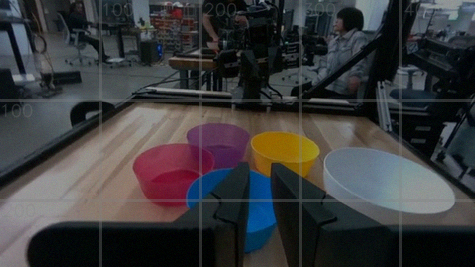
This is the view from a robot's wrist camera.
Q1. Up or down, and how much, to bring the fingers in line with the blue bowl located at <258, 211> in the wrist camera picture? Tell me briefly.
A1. Go 0.161 m down.

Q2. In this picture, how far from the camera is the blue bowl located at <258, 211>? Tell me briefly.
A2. It's 0.341 m away.

